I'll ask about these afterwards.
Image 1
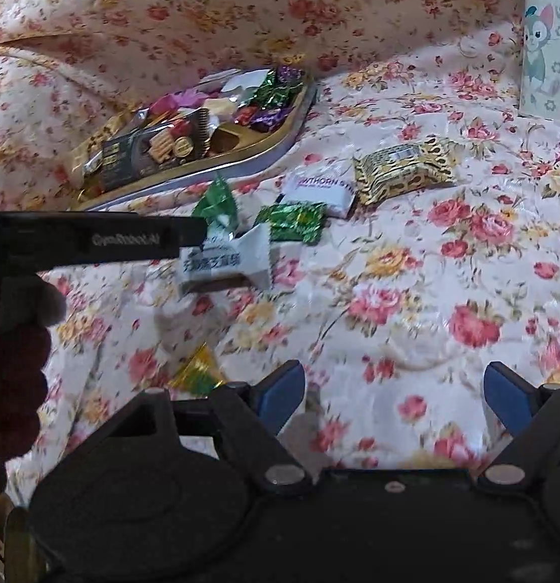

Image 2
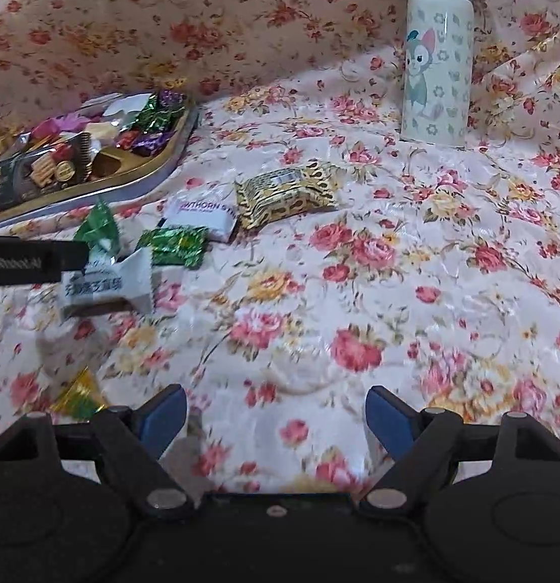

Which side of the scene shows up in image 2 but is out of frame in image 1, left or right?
right
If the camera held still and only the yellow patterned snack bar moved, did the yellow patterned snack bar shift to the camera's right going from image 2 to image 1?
yes
